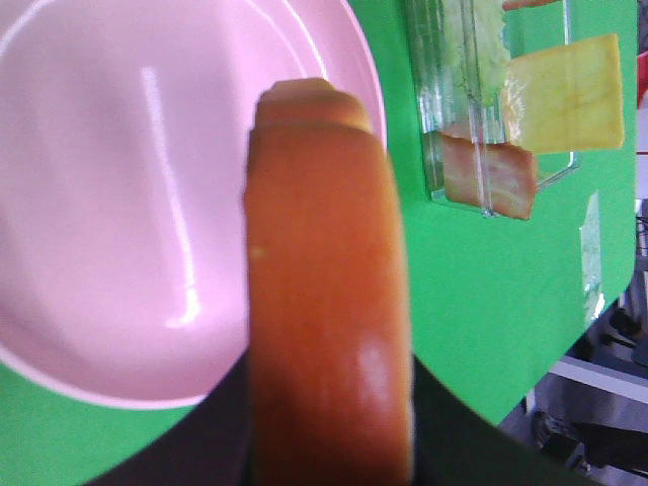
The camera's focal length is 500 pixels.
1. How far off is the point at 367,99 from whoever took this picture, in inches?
Roughly 10.7 inches
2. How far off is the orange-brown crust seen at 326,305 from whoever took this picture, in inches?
Roughly 2.3 inches
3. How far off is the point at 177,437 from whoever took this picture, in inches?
Roughly 2.8 inches
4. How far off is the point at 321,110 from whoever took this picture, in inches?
Roughly 3.2 inches
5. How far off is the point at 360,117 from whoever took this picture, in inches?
Roughly 3.3 inches
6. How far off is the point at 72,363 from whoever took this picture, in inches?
Roughly 7.2 inches
